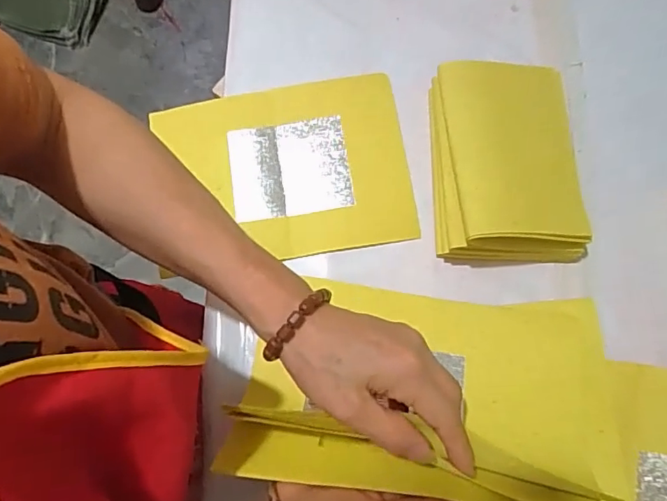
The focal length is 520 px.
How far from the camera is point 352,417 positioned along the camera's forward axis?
270mm

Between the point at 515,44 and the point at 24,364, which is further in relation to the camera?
the point at 515,44

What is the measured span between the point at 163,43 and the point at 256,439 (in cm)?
155.1

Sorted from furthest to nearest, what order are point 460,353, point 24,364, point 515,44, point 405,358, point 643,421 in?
point 515,44 > point 643,421 > point 460,353 > point 405,358 > point 24,364

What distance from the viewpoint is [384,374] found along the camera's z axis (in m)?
0.267

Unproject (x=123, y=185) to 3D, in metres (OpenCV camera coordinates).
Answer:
(-0.117, -0.036, 0.286)

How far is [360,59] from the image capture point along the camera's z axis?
20.68 inches

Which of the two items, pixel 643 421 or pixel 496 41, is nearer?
pixel 643 421

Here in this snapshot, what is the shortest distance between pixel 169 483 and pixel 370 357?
0.376 feet

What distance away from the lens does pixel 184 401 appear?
0.238m

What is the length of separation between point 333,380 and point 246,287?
70mm

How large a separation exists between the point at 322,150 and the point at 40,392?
0.340 m

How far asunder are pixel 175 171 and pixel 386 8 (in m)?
0.319

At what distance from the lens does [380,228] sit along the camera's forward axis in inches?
17.72

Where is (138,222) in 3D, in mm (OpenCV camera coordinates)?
(-112, -16, 295)

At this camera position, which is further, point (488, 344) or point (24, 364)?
point (488, 344)

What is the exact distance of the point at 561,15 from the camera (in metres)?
0.517

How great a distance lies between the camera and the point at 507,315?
0.384 metres

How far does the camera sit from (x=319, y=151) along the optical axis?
0.472 metres

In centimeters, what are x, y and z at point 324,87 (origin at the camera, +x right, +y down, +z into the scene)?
(-0.9, -15.6, 49.4)

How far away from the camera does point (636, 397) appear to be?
41.4 centimetres

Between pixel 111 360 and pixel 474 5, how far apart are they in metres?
0.483

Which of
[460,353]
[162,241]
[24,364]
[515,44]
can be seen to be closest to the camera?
[24,364]
